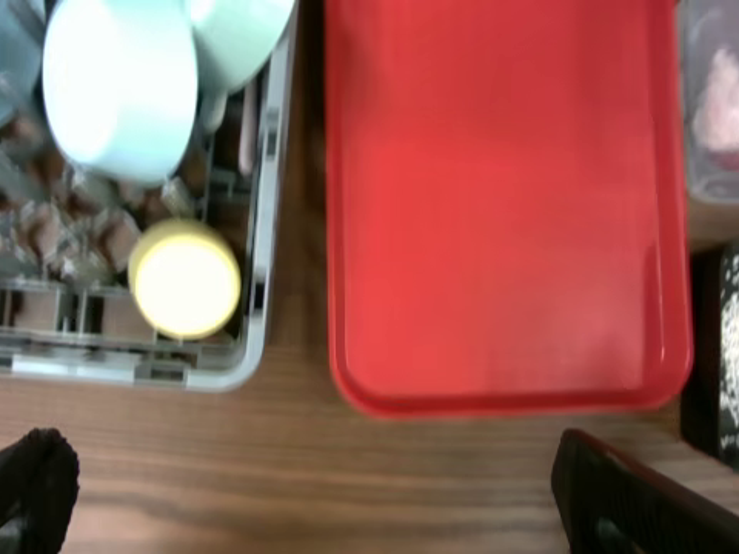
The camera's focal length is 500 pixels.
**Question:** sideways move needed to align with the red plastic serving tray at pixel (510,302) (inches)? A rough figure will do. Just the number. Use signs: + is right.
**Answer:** 6

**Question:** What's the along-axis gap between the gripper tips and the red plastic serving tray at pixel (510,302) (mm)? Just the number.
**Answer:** 281

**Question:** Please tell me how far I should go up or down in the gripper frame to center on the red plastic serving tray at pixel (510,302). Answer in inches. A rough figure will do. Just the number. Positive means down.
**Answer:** 5

